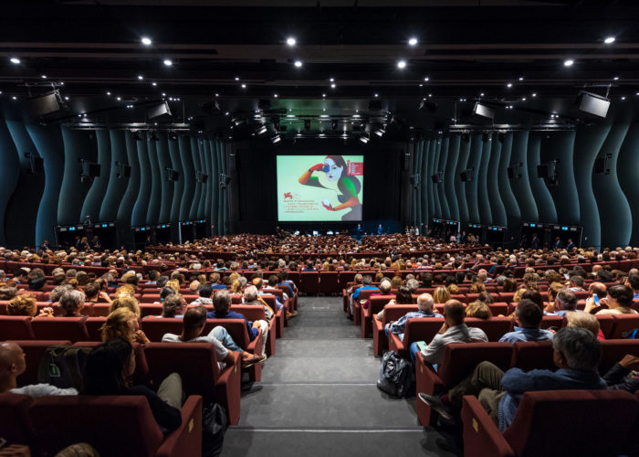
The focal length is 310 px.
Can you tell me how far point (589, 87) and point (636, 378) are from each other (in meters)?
11.2

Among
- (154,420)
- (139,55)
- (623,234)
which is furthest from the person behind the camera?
(623,234)

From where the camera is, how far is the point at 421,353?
312cm

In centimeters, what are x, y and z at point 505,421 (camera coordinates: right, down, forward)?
(122, 127, 206)

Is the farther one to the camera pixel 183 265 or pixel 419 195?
pixel 419 195

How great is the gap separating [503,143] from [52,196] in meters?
24.2

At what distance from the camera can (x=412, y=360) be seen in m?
3.61

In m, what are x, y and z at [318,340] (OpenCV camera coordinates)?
(-0.02, 1.92, 5.40)

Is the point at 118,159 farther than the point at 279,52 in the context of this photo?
Yes

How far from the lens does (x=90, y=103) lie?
12.4 meters

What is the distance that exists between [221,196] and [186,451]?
28.3m

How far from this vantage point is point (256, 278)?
20.0 ft

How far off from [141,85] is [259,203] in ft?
67.0

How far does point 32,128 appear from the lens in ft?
44.5

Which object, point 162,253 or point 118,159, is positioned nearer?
point 162,253

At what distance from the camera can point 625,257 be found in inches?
411

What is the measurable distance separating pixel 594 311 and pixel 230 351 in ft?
15.0

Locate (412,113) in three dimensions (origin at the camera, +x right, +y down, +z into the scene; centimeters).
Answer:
(517, -640, 1755)

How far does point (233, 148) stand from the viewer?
30.2 m

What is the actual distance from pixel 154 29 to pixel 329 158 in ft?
72.6

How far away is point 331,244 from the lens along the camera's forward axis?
1895cm

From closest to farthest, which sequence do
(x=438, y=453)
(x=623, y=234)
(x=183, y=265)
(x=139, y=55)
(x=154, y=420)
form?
1. (x=154, y=420)
2. (x=438, y=453)
3. (x=139, y=55)
4. (x=183, y=265)
5. (x=623, y=234)

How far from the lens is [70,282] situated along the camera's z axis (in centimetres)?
513
